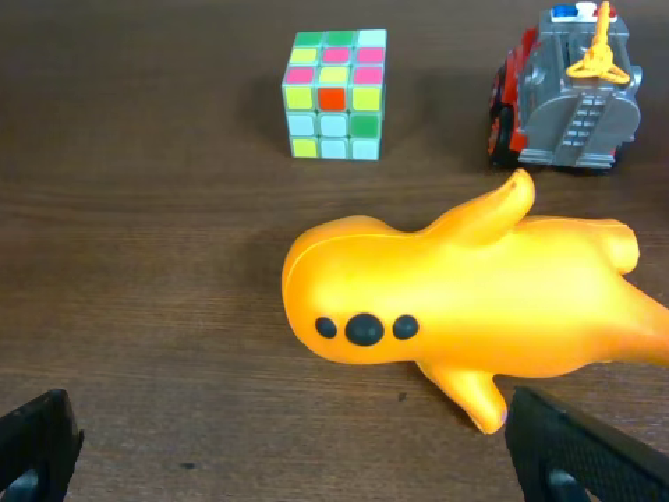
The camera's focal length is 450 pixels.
true distance point column 88, row 257 to the yellow toy animal at column 477, row 299 = 22 cm
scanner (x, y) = not in frame
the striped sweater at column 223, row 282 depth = not found
colour cube (x, y) = column 336, row 95
pixel of the toy truck = column 567, row 87
